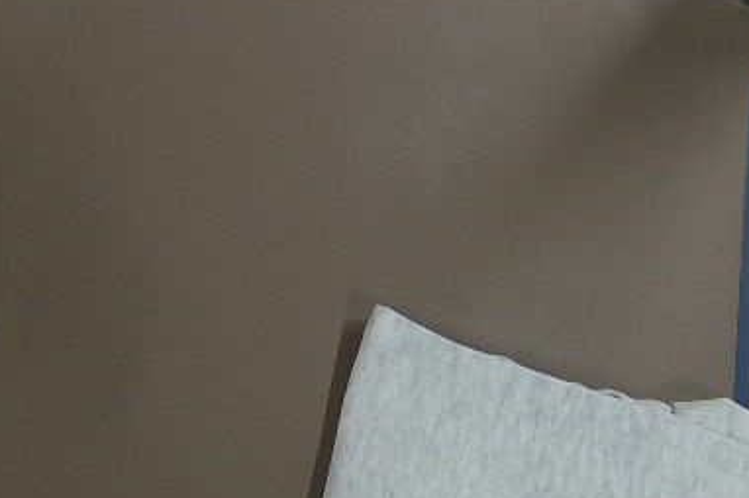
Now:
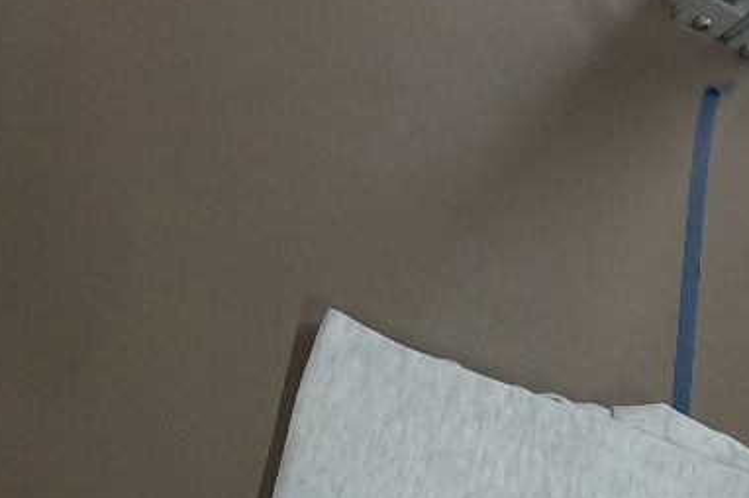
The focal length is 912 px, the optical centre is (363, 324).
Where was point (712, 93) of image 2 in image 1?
out of view
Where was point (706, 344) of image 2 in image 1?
out of view
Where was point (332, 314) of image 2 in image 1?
[380, 311]
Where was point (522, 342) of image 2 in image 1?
[577, 336]
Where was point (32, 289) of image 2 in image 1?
[69, 289]
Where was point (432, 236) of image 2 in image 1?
[480, 226]
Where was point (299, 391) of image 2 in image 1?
[346, 391]
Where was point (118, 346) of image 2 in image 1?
[159, 347]
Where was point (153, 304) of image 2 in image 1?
[194, 304]
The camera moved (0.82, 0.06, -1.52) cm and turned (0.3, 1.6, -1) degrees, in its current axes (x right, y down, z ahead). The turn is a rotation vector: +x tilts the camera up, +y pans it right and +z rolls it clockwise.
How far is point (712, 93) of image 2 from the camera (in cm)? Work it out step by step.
In image 1: out of view, so can't triangulate
Depth by eye ≈ 47.0 cm
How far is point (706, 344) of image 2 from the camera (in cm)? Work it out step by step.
In image 1: out of view, so can't triangulate
Depth by eye ≈ 42.3 cm
